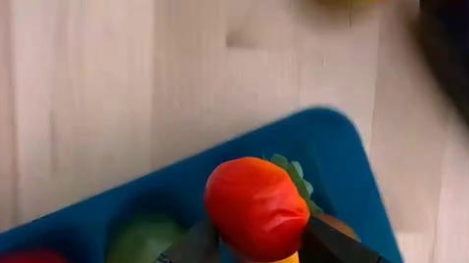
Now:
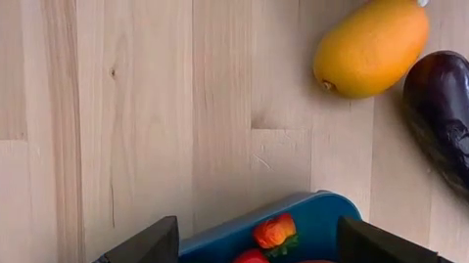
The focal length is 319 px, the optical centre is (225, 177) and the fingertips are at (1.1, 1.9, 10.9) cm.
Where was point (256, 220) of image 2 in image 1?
[228, 140]
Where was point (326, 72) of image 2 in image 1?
out of view
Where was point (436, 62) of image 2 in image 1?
out of view
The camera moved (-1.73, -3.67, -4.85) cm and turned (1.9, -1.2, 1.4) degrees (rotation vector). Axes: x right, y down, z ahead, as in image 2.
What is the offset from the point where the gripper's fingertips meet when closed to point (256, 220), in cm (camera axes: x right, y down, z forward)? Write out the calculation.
Same point in image 1: (228, 140)
Lens distortion: small
With the camera's turn undone = (228, 140) rotated by (-1.9, 1.2, -1.4) degrees = (234, 151)
Parallax in y = 151 - 220 = -69 px
Pixels from centre = 151 - 177 = -26 px
Depth = (focal length * move down - pixels from centre * move ahead) / parallax = (319 * (-3.67) - (-26) * (-4.85)) / (-69) = (-1170.73 - 126.1) / (-69) = -1296.83 / (-69) = 18.8 cm
Right of the camera = (x - centre x) * depth / focal length = (256 - 225) * 18.8 / 319 = 1.8 cm
Down from the camera = (y - centre y) * depth / focal length = (220 - 177) * 18.8 / 319 = 2.5 cm
From the fingertips = (right, down, depth) - fingertips = (1.8, 2.5, 18.8) - (1.1, 1.9, 10.9) = (0.7, 0.6, 7.9) cm
Would closing now pinch that exact spot? no
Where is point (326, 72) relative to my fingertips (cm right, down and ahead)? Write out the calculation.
Same point in image 1: out of view, so can't triangulate
Estimated depth ≈ 20.9 cm
Right of the camera = (x - centre x) * depth / focal length = (326 - 225) * 20.9 / 319 = 6.6 cm
Down from the camera = (y - centre y) * depth / focal length = (72 - 177) * 20.9 / 319 = -6.9 cm
From the fingertips = (right, down, depth) - fingertips = (6.6, -6.9, 20.9) - (1.1, 1.9, 10.9) = (5.5, -8.8, 10.0) cm
Would closing now pinch that exact spot? no
